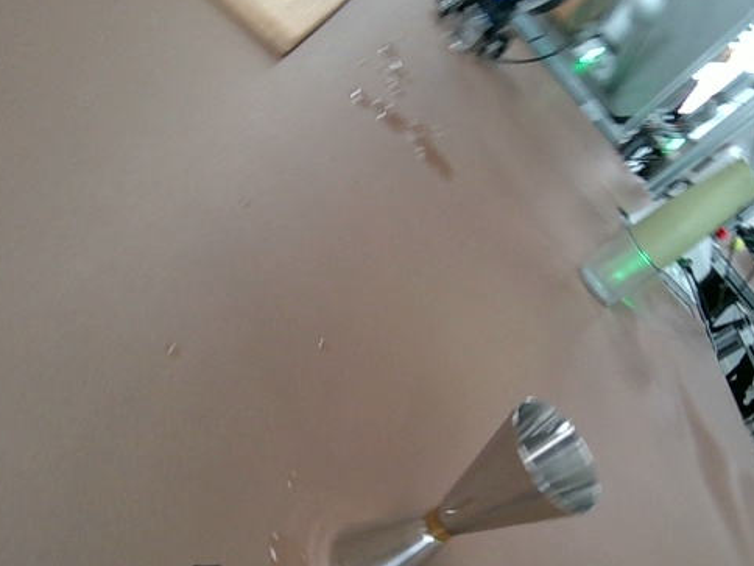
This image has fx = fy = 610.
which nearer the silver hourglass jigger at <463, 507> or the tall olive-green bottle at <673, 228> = silver hourglass jigger
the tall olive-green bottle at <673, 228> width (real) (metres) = 0.062
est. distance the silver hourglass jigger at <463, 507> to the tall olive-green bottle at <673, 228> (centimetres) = 61.2
